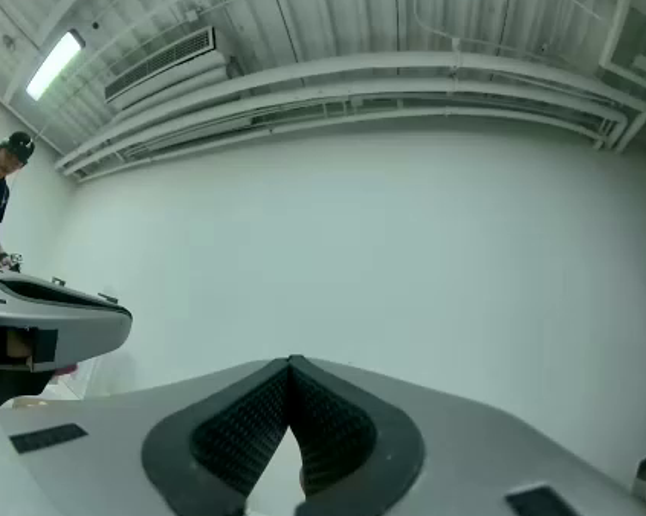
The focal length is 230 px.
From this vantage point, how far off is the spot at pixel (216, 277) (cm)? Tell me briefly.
From where the picture was taken, the spot at pixel (216, 277) is about 129.4 cm away.
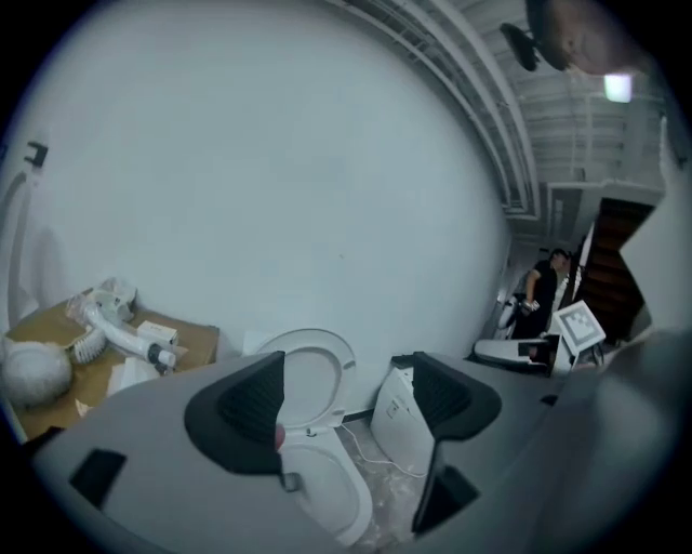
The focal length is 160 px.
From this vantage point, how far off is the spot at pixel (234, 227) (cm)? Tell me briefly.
From where the picture was taken, the spot at pixel (234, 227) is about 47.3 cm away.
